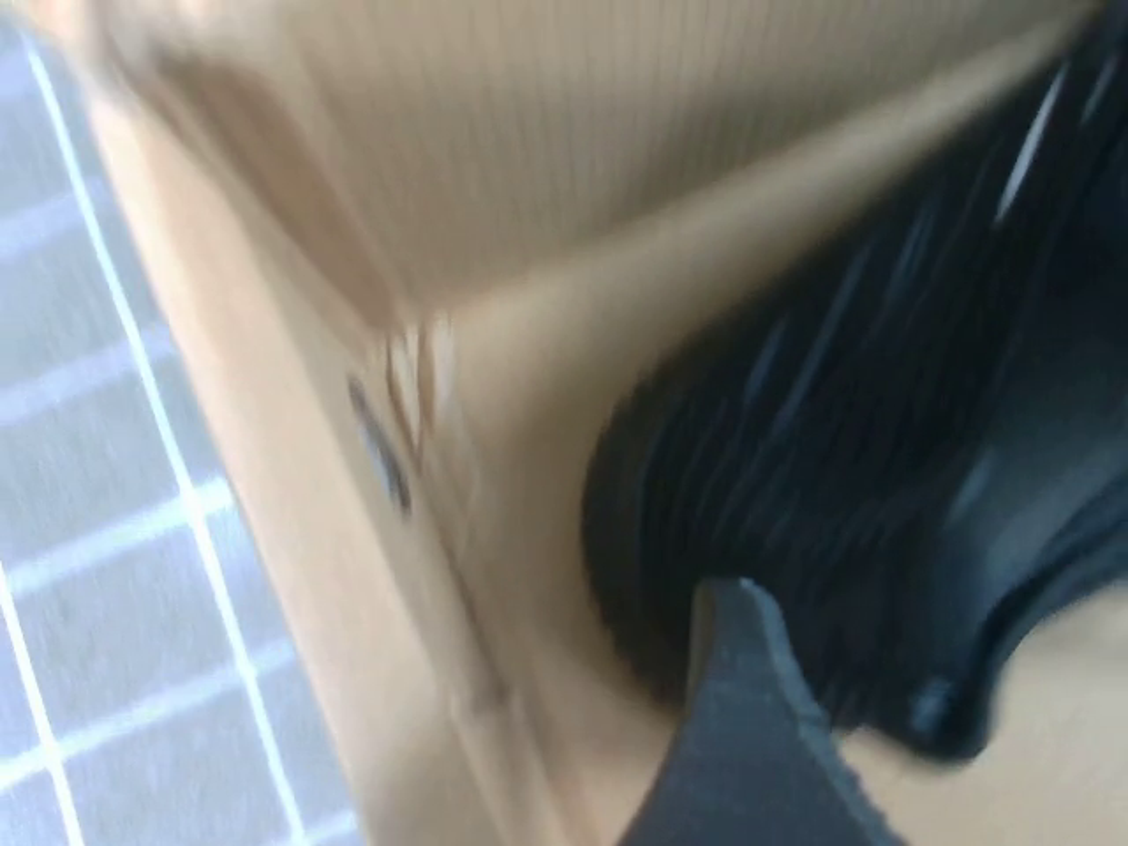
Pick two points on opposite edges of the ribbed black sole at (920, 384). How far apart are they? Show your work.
Physical size ≈ 8.3 cm
Edges: (814, 254), (1090, 591)
Apparent size = √((1090 − 814)² + (591 − 254)²) = 436 px
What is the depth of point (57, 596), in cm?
25.5
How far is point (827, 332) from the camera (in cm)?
20.4
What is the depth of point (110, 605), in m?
0.253
